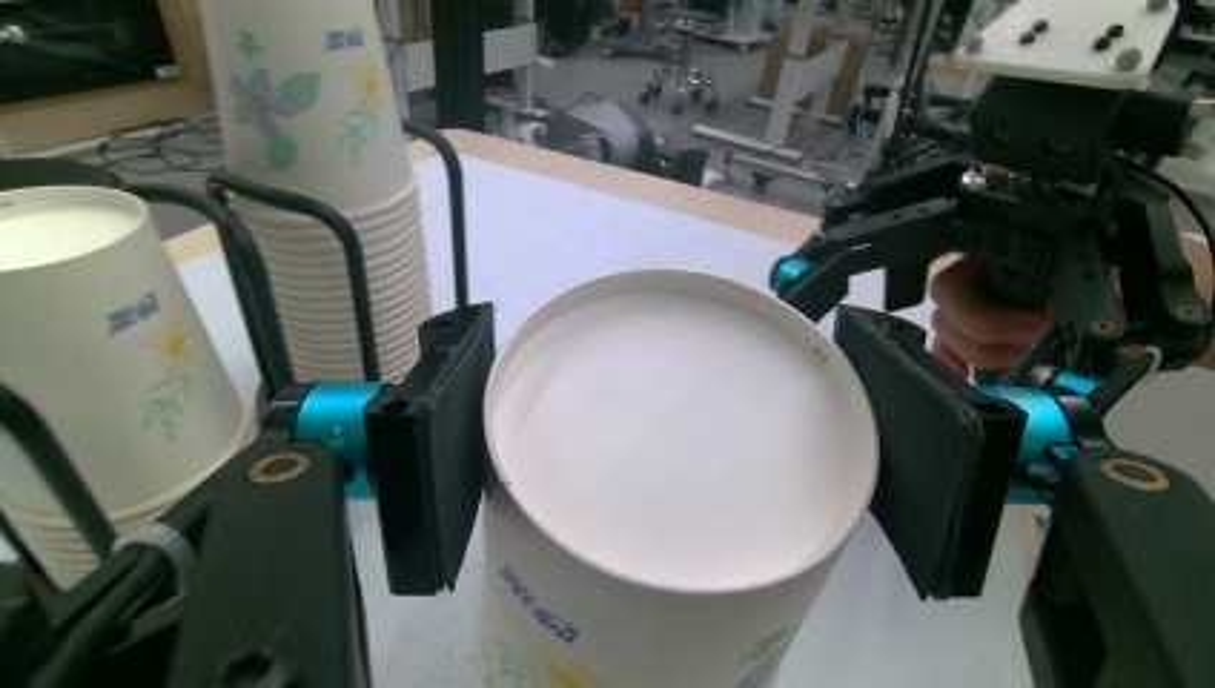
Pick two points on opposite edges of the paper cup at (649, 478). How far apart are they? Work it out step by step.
Real size ≈ 5.0 cm
Edge pixels: (500, 478), (875, 478)
Size in the image = 875 - 500 = 375 px
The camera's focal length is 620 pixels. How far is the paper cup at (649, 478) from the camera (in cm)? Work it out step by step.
Depth = focal length · real size / size in the image = 620 · 5.0 / 375 = 8.3 cm
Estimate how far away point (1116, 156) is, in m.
0.21
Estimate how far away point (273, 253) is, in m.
0.24
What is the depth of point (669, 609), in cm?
7.5
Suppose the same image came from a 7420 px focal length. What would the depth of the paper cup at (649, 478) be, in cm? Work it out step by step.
Depth = focal length · real size / size in the image = 7420 · 5.0 / 375 = 98.9 cm
